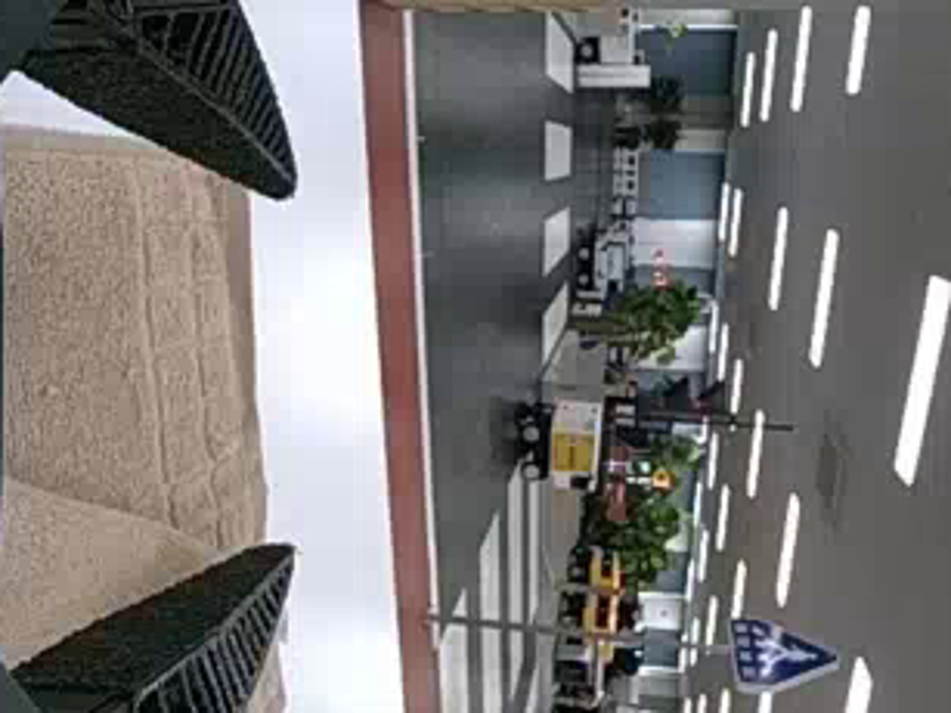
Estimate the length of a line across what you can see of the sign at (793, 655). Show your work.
Actual size ≈ 47.7 cm
Endpoints: (735, 655), (834, 655)
Size in pixels = 834 − 735 = 99 px
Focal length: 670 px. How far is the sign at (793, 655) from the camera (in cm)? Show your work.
Depth = focal length × actual size ÷ size in pixels = 670 × 47.7 ÷ 99 = 322.8 cm
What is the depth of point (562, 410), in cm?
588.9
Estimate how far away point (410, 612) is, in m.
3.271
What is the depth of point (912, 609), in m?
3.923
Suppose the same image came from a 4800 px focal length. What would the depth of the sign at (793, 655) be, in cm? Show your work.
Depth = focal length × actual size ÷ size in pixels = 4800 × 47.7 ÷ 99 = 2312.7 cm
